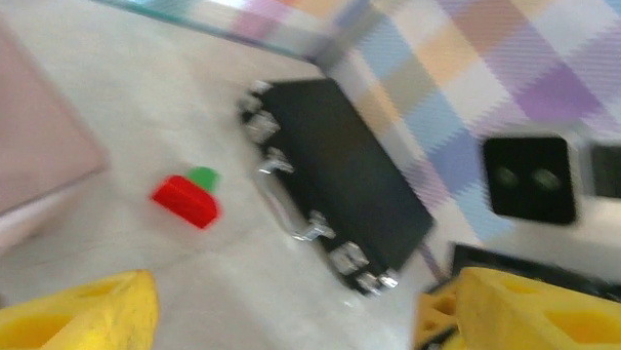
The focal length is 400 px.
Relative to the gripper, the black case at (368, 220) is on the right.
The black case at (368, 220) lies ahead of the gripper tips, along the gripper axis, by thirty-three centimetres.
